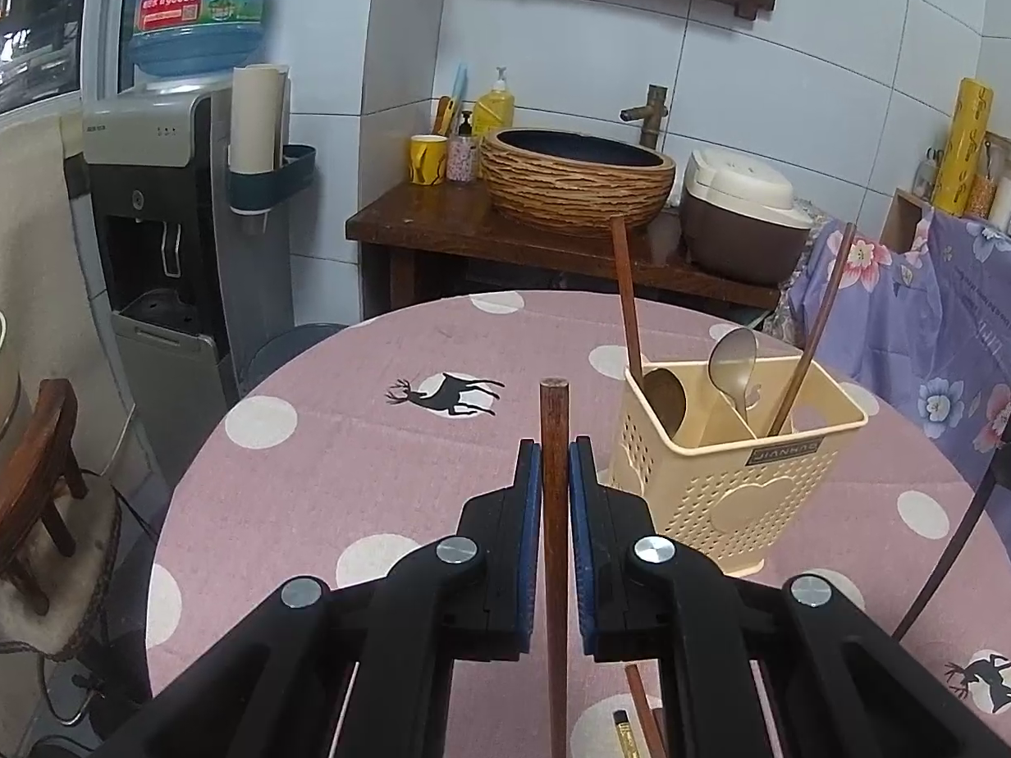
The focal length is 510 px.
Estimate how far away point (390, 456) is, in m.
0.381
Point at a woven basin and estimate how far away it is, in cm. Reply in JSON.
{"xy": [555, 180], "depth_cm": 80.4}
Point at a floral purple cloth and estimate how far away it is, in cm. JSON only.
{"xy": [962, 324], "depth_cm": 81.8}
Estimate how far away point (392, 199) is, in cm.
95.5
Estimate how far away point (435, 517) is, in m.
0.337
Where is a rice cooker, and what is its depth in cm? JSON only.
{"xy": [743, 224], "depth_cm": 74.8}
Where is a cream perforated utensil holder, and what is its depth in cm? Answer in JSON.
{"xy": [720, 486], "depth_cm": 23.9}
